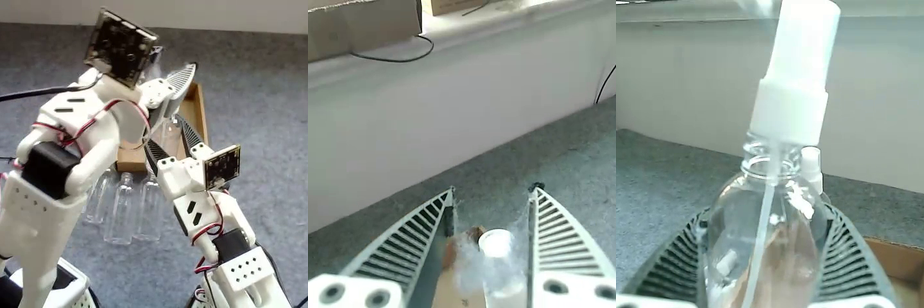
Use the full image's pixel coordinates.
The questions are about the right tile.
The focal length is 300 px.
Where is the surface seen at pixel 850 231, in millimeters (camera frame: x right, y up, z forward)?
(27, -26, 99)

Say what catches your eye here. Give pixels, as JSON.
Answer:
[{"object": "clear bottle", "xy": [763, 260]}]

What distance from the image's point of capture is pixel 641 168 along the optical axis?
21.92 inches

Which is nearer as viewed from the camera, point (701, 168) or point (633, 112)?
point (701, 168)

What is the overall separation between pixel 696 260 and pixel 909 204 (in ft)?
1.277

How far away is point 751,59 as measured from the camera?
0.489 metres

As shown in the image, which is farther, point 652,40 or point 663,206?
point 652,40

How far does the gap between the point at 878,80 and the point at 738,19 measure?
0.738 ft

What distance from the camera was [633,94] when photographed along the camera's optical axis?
0.669m

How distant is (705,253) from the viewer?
0.322 feet

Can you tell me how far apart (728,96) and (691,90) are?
0.287 feet

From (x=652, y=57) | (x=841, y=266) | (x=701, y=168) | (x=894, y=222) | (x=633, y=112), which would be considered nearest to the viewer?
(x=841, y=266)

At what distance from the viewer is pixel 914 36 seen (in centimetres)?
36.4

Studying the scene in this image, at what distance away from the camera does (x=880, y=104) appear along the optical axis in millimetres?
416

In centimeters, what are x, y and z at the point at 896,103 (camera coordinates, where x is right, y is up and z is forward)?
(17.2, 6.9, 40.6)

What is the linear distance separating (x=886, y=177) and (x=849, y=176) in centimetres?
5.6

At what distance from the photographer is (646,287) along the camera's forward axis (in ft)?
0.258

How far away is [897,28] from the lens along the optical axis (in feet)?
1.212
